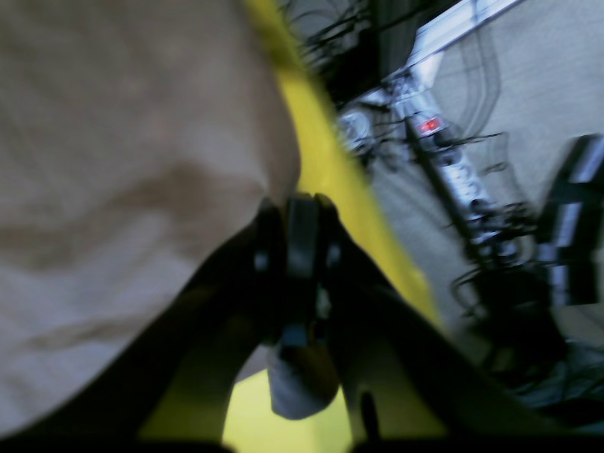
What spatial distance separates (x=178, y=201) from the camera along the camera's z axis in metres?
0.187

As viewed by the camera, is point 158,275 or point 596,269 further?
point 596,269

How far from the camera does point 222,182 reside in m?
0.173

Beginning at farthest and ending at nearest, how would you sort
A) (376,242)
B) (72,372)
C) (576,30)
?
(576,30) → (72,372) → (376,242)

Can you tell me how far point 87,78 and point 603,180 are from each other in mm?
1005

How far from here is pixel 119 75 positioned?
18.1 centimetres

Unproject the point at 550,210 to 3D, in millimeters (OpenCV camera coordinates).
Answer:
(585, -38, 823)

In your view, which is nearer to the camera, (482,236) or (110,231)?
(110,231)

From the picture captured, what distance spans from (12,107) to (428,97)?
0.871 m

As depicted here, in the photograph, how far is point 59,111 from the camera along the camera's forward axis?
194 mm

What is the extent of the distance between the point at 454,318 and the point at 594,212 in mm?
413

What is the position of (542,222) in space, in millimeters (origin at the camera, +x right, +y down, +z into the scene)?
(574, -10, 832)

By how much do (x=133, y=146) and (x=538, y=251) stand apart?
942 mm

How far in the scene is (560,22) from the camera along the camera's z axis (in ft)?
2.593

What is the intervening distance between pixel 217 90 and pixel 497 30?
0.911 m

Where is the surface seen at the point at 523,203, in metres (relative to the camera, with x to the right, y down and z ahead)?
(0.547, -0.057, 0.862)

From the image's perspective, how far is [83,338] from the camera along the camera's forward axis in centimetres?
22.5

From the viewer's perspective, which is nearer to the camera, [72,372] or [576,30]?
[72,372]

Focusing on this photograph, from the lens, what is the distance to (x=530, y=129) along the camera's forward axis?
838 mm

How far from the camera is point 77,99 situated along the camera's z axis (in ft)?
0.625

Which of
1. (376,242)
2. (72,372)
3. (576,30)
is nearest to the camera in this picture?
(376,242)

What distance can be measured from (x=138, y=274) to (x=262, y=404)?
0.107 meters

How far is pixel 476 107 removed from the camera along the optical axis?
85.5 centimetres
